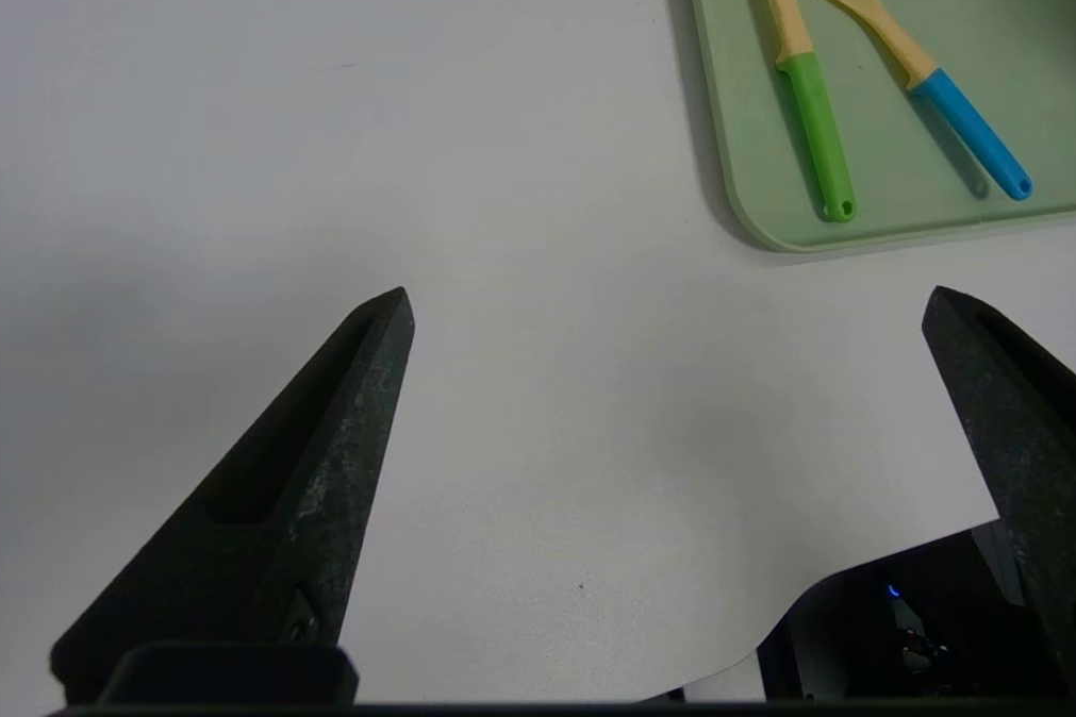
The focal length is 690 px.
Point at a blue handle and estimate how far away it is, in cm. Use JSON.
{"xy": [938, 87], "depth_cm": 32.6}
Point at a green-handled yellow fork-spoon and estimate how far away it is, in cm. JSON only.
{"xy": [796, 61], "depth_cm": 30.3}
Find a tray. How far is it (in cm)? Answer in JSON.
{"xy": [999, 13], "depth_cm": 35.9}
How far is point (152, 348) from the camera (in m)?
0.234
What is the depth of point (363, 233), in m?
0.257
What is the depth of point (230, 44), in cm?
24.8
